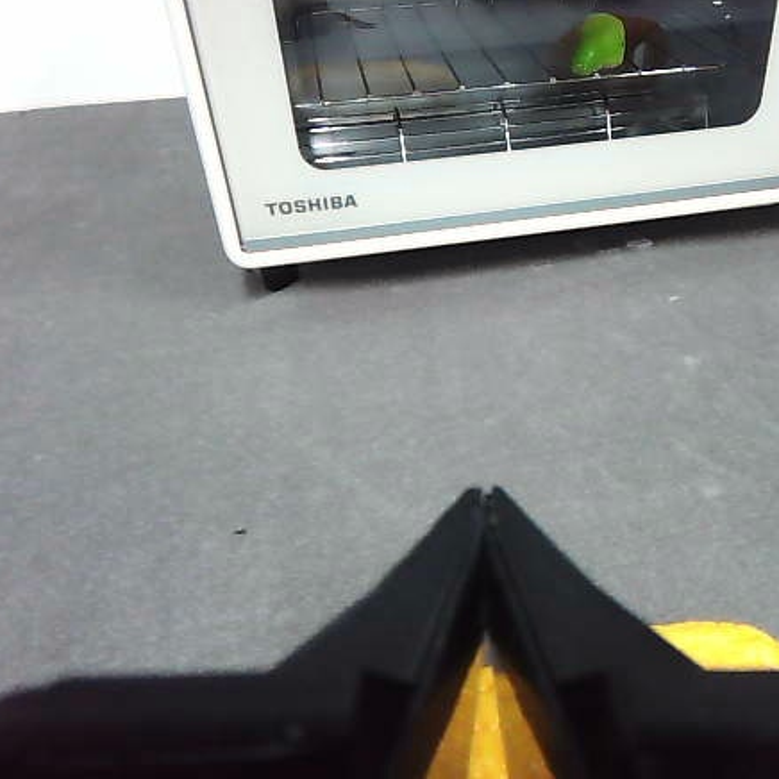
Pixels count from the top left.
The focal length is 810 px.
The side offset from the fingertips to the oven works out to 2.9 cm right.
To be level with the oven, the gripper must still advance 28.8 cm.
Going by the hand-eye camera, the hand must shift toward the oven up.
